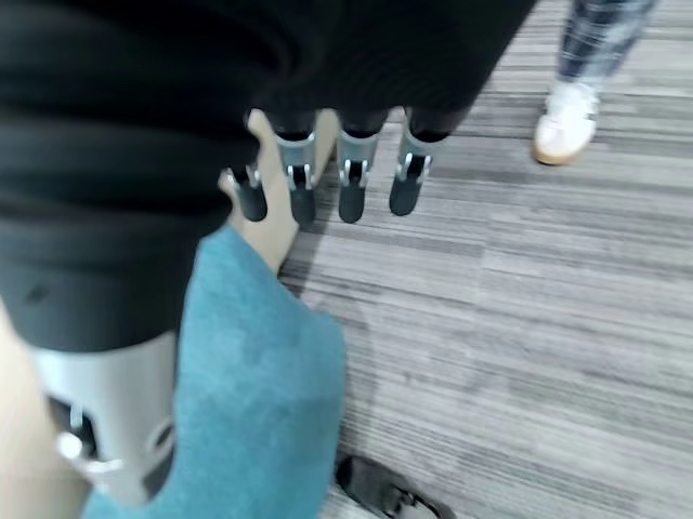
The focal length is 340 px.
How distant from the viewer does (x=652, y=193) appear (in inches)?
24.16

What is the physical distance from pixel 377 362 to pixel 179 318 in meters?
0.56

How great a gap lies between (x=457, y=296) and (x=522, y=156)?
1.131ft

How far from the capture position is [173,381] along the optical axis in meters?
0.07

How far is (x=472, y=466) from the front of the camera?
1.651 feet

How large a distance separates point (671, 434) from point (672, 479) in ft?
0.19

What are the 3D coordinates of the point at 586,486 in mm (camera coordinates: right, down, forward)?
(346, 285, 461)

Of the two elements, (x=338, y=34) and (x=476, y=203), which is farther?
(x=476, y=203)

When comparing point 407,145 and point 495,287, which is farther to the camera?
point 495,287

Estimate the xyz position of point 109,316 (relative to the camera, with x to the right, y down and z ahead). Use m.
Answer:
(-0.037, 0.007, 0.057)

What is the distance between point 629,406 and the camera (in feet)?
1.60

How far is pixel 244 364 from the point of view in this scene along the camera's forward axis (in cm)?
35.5

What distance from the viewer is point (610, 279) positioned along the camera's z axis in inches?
22.35

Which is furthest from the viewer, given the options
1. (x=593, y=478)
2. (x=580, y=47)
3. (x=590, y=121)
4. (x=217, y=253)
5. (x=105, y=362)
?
(x=590, y=121)

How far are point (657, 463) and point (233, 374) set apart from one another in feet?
1.87

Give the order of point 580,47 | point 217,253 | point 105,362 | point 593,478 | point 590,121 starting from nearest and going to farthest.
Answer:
point 105,362, point 217,253, point 593,478, point 580,47, point 590,121

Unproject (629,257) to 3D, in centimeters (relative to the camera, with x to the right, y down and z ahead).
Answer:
(50.2, -3.1, 57.5)

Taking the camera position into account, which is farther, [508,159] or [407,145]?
[508,159]

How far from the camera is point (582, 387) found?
51.2cm

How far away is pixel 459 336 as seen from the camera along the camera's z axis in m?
0.58

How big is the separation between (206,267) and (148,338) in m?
0.29

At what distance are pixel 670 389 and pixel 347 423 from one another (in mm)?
474

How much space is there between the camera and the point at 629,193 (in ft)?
2.04
